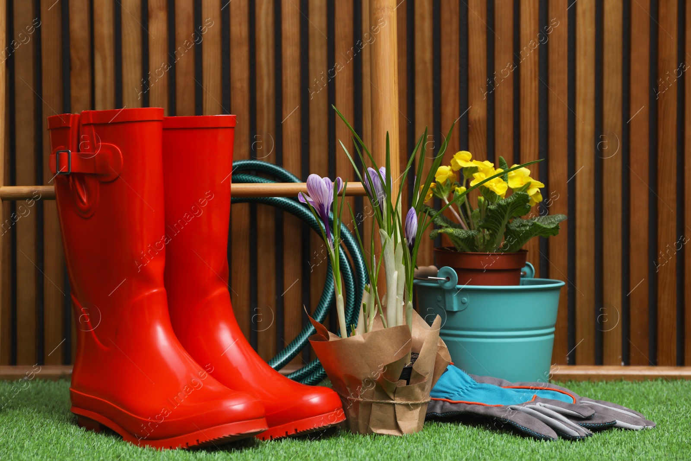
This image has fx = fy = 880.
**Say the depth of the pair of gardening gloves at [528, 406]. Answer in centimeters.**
93.4 cm

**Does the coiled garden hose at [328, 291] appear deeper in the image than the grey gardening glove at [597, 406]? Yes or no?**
yes

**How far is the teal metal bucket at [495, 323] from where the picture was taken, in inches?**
41.8 in

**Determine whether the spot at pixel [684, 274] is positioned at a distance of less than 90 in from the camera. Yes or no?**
yes

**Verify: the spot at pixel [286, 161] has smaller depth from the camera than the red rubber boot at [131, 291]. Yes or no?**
no

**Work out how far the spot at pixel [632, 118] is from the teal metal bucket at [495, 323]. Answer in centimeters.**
39.3 cm

